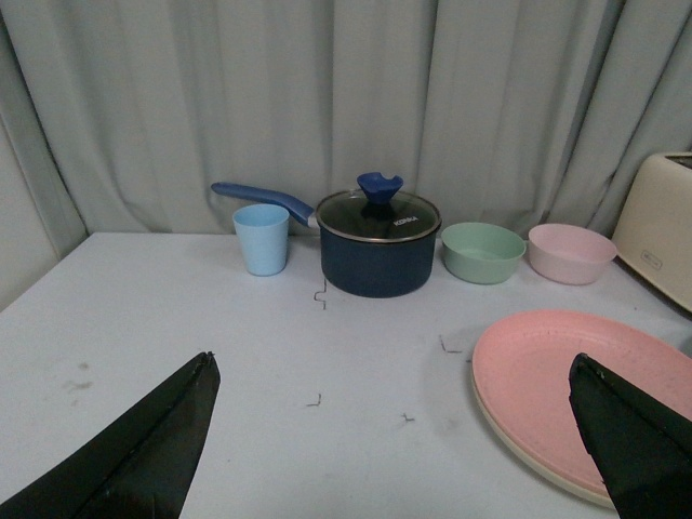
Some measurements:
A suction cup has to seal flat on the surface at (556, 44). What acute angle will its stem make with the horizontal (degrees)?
4

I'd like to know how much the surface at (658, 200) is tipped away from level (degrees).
88

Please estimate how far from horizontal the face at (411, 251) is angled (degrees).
84

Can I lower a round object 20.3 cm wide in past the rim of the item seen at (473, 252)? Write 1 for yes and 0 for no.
0

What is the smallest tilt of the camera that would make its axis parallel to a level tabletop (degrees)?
30

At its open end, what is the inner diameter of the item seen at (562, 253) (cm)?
10.7

